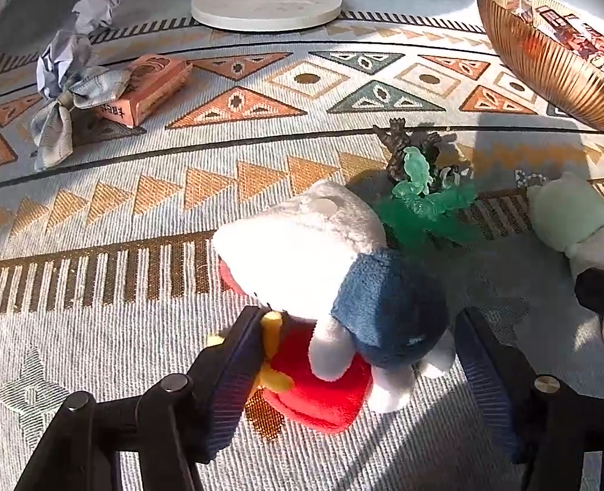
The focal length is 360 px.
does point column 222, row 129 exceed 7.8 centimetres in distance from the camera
Yes.

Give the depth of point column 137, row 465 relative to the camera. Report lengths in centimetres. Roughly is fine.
Roughly 10 centimetres.

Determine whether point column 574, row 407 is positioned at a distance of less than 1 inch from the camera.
No.

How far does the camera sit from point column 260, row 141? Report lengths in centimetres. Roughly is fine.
The depth is 19 centimetres.

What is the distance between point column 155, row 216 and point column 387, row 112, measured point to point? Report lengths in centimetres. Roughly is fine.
They're about 15 centimetres apart.

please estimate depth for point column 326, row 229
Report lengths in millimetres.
I'd estimate 112 millimetres.

